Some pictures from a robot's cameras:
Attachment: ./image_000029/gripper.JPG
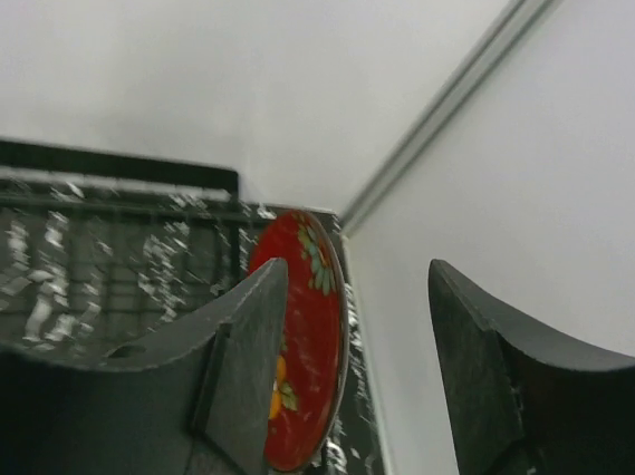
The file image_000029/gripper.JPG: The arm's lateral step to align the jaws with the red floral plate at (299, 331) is 0.04 m left.
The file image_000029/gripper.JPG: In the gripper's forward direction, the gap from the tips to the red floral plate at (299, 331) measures 0.04 m.
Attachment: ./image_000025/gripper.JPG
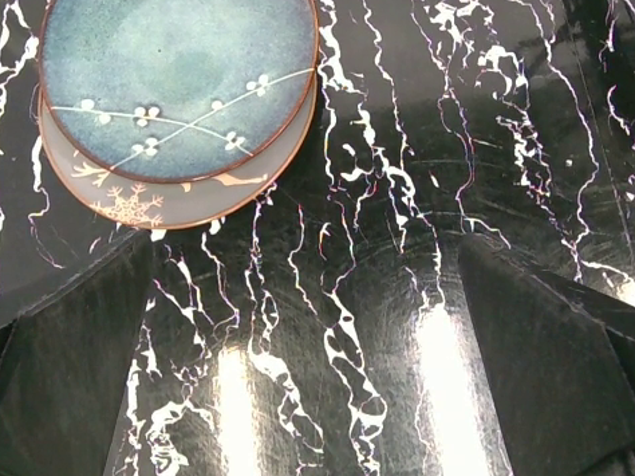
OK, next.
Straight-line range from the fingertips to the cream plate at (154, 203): 0.26 m.
